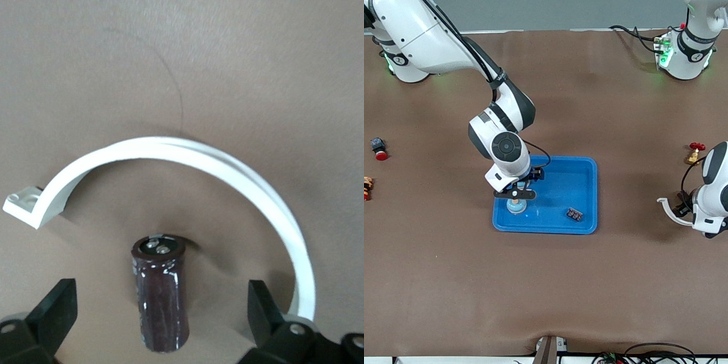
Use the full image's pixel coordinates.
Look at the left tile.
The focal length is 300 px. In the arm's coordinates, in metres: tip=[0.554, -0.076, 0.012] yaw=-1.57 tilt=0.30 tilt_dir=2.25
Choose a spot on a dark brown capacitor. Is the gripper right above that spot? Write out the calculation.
Dark brown capacitor: at (161, 296)
Spot straight below the gripper: (162, 296)
Error right in the picture ≈ 0.001 m
Error up in the picture ≈ 0.004 m
Picture right, in the arm's axes = (cos(yaw), sin(yaw)) = (cos(-1.57), sin(-1.57)) = (0.001, -1.000)
Picture up, in the arm's axes = (-sin(yaw), cos(yaw)) = (1.000, 0.001)
Move = error right · picture right + error up · picture up = 0.001 · (0.001, -1.000) + 0.004 · (1.000, 0.001) = (0.004, -0.001) m
Goal = tip + move = (0.554, -0.076) + (0.004, -0.001) = (0.558, -0.077) m
Length of the move = √(0.004² + (-0.001)²) = 0.004 m
Lined up (within 0.02 m)? 0.004 < 0.02, so yes
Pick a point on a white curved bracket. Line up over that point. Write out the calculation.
White curved bracket: at (187, 154)
Spot straight below the gripper: (162, 296)
Error right in the picture ≈ 0.017 m
Error up in the picture ≈ 0.082 m
Picture right, in the arm's axes = (cos(yaw), sin(yaw)) = (cos(-1.57), sin(-1.57)) = (0.001, -1.000)
Picture up, in the arm's axes = (-sin(yaw), cos(yaw)) = (1.000, 0.001)
Move = error right · picture right + error up · picture up = 0.017 · (0.001, -1.000) + 0.082 · (1.000, 0.001) = (0.082, -0.017) m
Goal = tip + move = (0.554, -0.076) + (0.082, -0.017) = (0.636, -0.093) m
Length of the move = √(0.082² + (-0.017)²) = 0.084 m
Lined up to begin with (within 0.02 m)? 0.084 ≥ 0.02, so no
